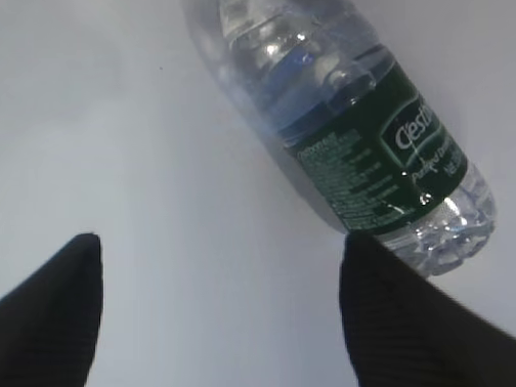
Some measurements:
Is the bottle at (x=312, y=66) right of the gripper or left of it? Right.
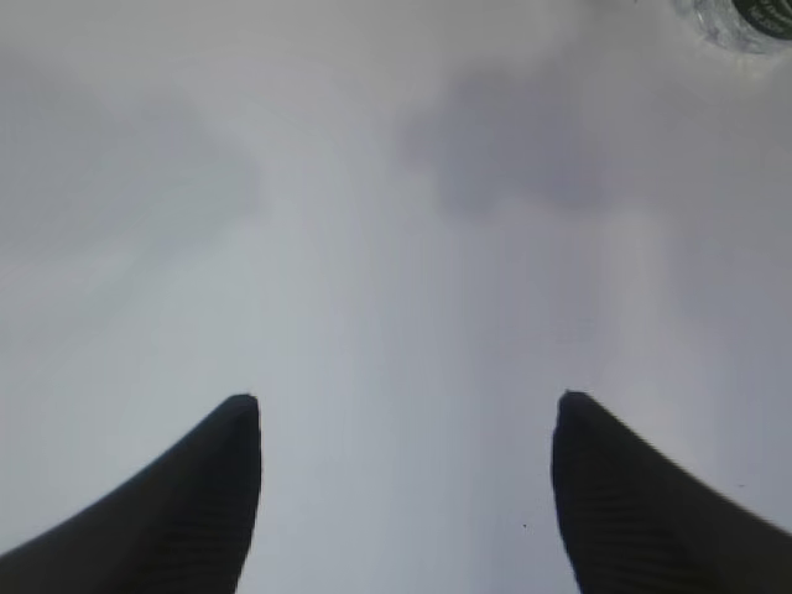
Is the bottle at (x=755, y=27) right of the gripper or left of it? Right.
